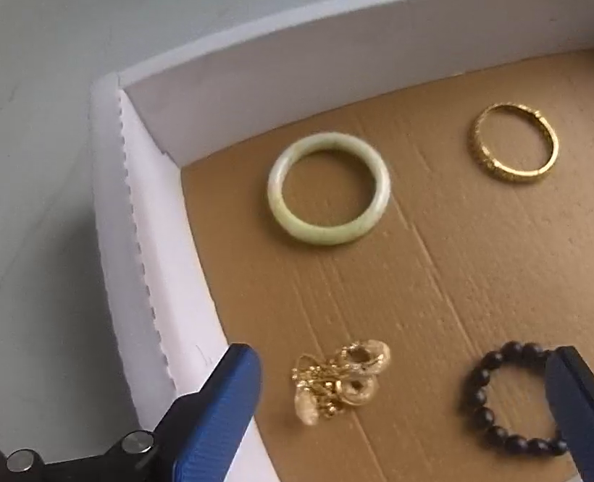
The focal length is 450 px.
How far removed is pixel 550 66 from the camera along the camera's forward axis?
295mm

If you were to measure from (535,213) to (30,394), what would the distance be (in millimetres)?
356

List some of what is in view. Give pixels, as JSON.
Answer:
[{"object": "gold bangle", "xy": [513, 144]}, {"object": "bead bracelet", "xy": [513, 410]}, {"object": "jade bangle", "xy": [329, 189]}]

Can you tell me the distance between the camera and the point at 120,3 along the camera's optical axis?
38.0cm

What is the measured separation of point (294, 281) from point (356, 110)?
0.123m

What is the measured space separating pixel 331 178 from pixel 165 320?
146mm

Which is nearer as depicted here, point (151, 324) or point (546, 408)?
point (151, 324)

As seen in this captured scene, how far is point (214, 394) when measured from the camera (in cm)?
9.8

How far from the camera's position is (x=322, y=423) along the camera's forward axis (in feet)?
0.741

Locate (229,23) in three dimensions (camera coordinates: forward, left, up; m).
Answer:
(0.347, 0.065, 0.181)

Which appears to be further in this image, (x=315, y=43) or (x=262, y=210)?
(x=262, y=210)

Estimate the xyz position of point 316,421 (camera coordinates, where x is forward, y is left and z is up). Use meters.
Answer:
(0.226, -0.007, -0.096)

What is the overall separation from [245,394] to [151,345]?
0.064 metres

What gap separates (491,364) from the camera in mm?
221

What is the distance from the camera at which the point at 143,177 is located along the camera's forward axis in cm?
21.2

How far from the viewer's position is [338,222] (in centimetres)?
26.5

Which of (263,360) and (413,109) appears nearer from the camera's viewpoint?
(263,360)

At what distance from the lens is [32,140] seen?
0.327 m
